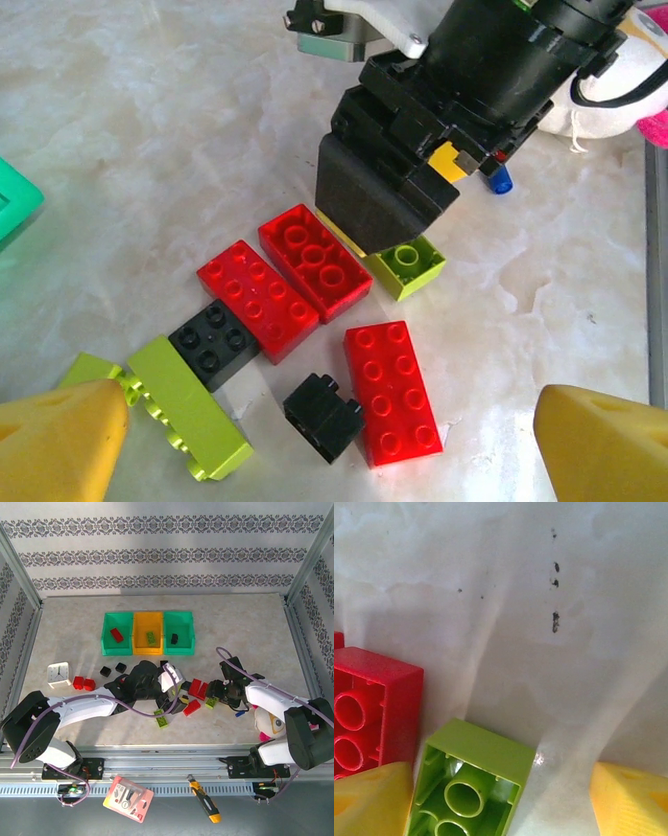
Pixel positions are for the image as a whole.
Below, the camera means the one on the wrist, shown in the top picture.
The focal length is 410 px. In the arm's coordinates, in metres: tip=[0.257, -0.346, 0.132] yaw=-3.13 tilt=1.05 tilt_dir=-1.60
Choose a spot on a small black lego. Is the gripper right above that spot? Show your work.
Small black lego: at (324, 416)
Spot straight below the gripper: (312, 468)
Gap right in the image ≈ 0.003 m
Gap up in the image ≈ 0.016 m
Image right, in the arm's axes = (cos(yaw), sin(yaw)) = (cos(-3.13), sin(-3.13)) = (-1.000, -0.012)
Image up, in the arm's axes = (-sin(yaw), cos(yaw)) = (0.012, -1.000)
Move = gap right · image right + gap up · image up = 0.003 · (-1.000, -0.012) + 0.016 · (0.012, -1.000) = (-0.003, -0.016) m
New position = tip + move = (0.257, -0.346) + (-0.003, -0.016) = (0.254, -0.362) m
Distance to move = √((-0.003)² + (-0.016)²) = 0.016 m
Lined up (within 0.02 m)? 0.016 < 0.02, so yes
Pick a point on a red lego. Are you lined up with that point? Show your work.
Red lego: at (397, 392)
Spot straight below the gripper: (312, 468)
Gap right in the image ≈ 0.037 m
Gap up in the image ≈ 0.030 m
Image right, in the arm's axes = (cos(yaw), sin(yaw)) = (cos(-3.13), sin(-3.13)) = (-1.000, -0.012)
Image up, in the arm's axes = (-sin(yaw), cos(yaw)) = (0.012, -1.000)
Move = gap right · image right + gap up · image up = 0.037 · (-1.000, -0.012) + 0.030 · (0.012, -1.000) = (-0.037, -0.030) m
New position = tip + move = (0.257, -0.346) + (-0.037, -0.030) = (0.220, -0.376) m
Distance to move = √((-0.037)² + (-0.030)²) = 0.048 m
Lined up (within 0.02 m)? 0.048 ≥ 0.02, so no
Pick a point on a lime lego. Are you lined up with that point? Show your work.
Lime lego: at (409, 263)
Spot straight below the gripper: (312, 468)
Gap right in the image ≈ 0.049 m
Gap up in the image ≈ 0.096 m
Image right, in the arm's axes = (cos(yaw), sin(yaw)) = (cos(-3.13), sin(-3.13)) = (-1.000, -0.012)
Image up, in the arm's axes = (-sin(yaw), cos(yaw)) = (0.012, -1.000)
Move = gap right · image right + gap up · image up = 0.049 · (-1.000, -0.012) + 0.096 · (0.012, -1.000) = (-0.048, -0.097) m
New position = tip + move = (0.257, -0.346) + (-0.048, -0.097) = (0.209, -0.443) m
Distance to move = √((-0.048)² + (-0.097)²) = 0.108 m
Lined up (within 0.02 m)? 0.108 ≥ 0.02, so no
